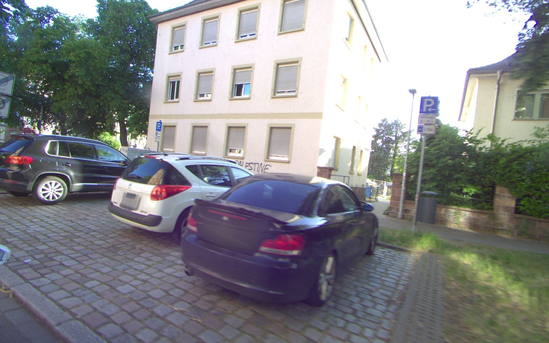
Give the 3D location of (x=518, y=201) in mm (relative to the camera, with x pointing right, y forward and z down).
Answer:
(7925, 9208, 714)

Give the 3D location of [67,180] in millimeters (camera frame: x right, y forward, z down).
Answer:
(-5297, 7168, 36)

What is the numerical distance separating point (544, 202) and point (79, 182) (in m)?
13.5

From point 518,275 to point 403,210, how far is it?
5783 millimetres

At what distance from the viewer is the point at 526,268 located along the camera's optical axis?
17.2 feet

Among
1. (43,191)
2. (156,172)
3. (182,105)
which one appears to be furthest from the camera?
(182,105)

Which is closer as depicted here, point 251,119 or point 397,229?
point 397,229

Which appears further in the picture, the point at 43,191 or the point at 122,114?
the point at 122,114

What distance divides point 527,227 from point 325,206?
359 inches

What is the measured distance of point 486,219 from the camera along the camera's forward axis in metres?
9.36

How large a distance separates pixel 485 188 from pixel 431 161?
183cm

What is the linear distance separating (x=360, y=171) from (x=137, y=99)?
16.1 metres

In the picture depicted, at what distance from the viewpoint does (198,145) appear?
1658cm

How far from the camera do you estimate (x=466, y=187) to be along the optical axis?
9.74 m

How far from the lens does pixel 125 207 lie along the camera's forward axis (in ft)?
15.8

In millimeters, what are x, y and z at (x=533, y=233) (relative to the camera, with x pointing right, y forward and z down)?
(7984, 8745, 1623)

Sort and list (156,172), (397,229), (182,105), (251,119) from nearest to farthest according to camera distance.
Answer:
1. (156,172)
2. (397,229)
3. (251,119)
4. (182,105)

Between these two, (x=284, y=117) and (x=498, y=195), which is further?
(x=284, y=117)

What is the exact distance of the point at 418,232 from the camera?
834cm

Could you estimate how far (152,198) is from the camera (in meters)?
4.53

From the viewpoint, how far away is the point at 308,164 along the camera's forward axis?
12784 mm

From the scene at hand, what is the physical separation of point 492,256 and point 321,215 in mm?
4991

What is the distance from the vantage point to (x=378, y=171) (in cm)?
5779
